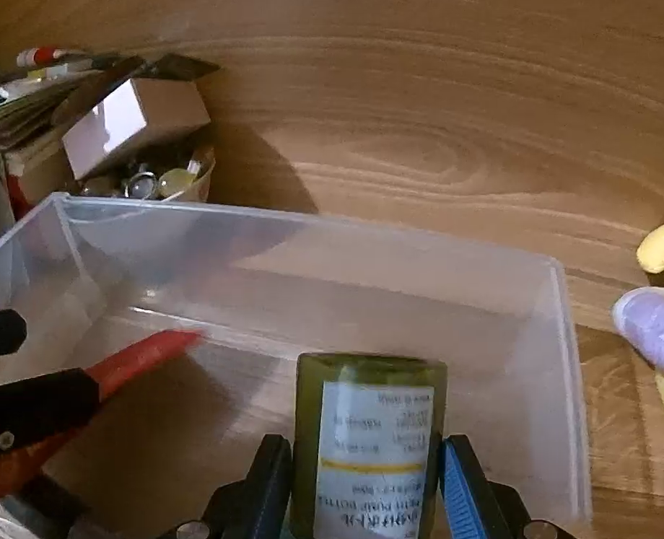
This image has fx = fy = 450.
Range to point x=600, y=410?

18.8 cm

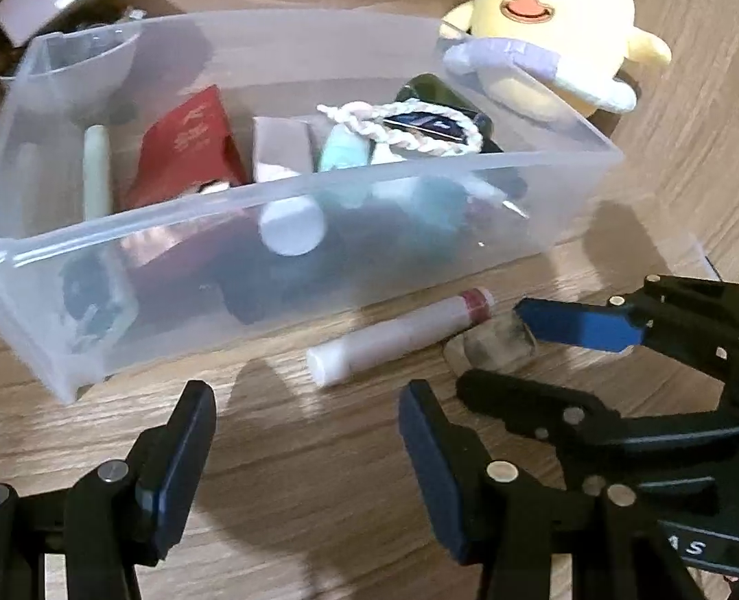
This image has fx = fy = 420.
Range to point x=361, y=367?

15.2 cm

